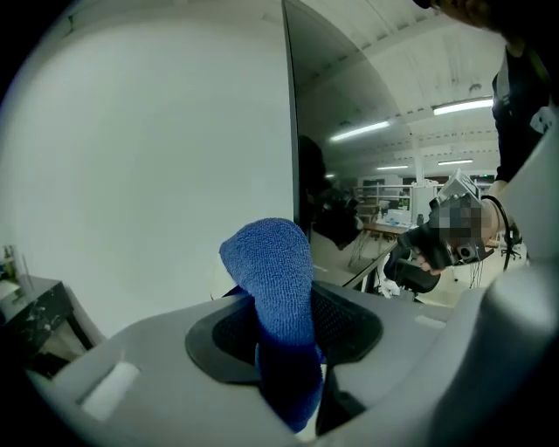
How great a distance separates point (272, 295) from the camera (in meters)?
0.08

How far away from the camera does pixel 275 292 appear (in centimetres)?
7.9
